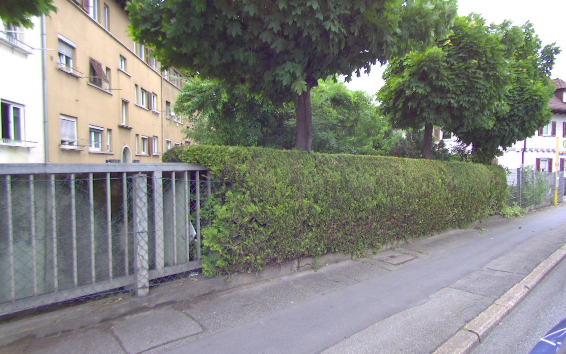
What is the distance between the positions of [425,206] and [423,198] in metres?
0.17

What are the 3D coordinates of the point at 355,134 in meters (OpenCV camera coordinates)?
(2.85, -1.61, 13.18)

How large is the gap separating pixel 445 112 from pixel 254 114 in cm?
763

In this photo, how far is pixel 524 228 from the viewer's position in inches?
343

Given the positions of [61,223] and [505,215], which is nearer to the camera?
[61,223]

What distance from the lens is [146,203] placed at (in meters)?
3.10

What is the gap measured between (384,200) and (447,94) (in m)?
2.88

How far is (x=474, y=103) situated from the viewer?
696 centimetres

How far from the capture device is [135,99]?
20.7 m

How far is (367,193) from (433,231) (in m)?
2.90

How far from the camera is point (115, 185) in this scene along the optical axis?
10.3 feet

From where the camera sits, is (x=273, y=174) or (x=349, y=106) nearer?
(x=273, y=174)

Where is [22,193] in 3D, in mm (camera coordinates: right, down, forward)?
(-2100, 123, 2696)

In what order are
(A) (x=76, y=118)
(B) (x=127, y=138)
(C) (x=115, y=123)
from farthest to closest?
1. (B) (x=127, y=138)
2. (C) (x=115, y=123)
3. (A) (x=76, y=118)

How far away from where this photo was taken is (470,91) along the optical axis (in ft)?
22.6

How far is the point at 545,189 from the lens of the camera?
14857 mm

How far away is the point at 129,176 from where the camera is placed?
310 cm

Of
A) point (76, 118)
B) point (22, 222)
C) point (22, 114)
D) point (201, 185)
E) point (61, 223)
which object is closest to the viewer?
point (22, 222)

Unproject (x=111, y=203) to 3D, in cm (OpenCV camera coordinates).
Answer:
(-153, 23, 300)

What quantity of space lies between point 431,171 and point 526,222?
5356 mm

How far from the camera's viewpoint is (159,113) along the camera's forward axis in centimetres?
2506

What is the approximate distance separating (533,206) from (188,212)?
49.8ft

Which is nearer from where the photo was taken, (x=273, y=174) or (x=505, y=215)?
(x=273, y=174)
